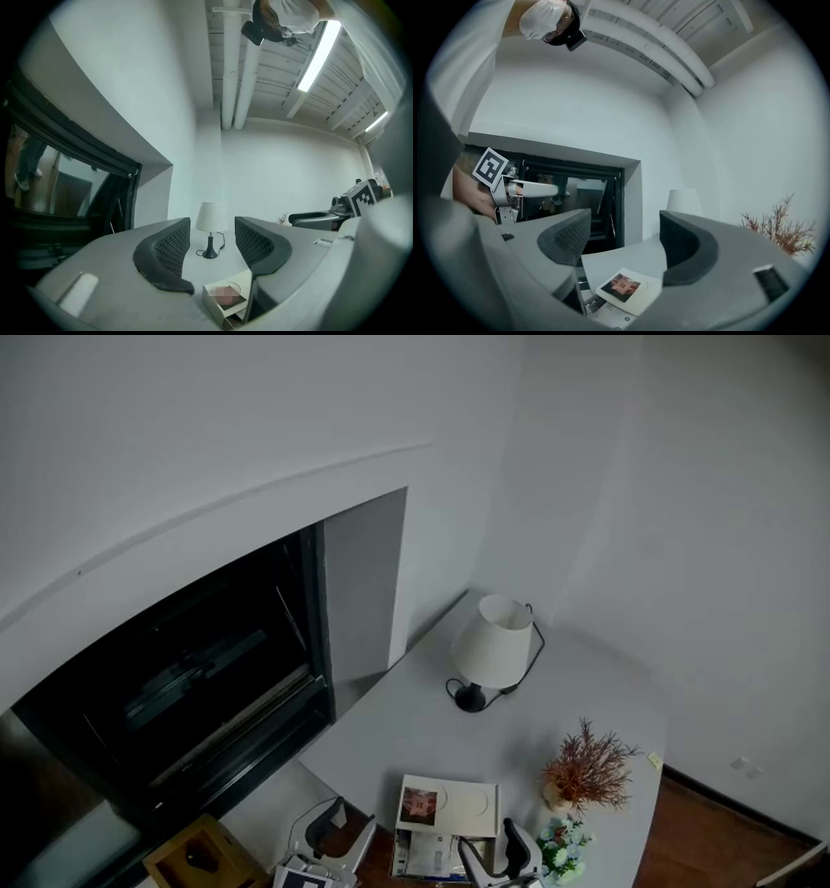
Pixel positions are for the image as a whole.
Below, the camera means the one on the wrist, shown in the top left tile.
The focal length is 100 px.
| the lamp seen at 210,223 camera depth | 50 centimetres |
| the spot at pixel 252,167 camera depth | 138 centimetres |
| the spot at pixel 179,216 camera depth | 75 centimetres |
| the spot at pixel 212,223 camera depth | 50 centimetres |
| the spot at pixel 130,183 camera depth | 56 centimetres |
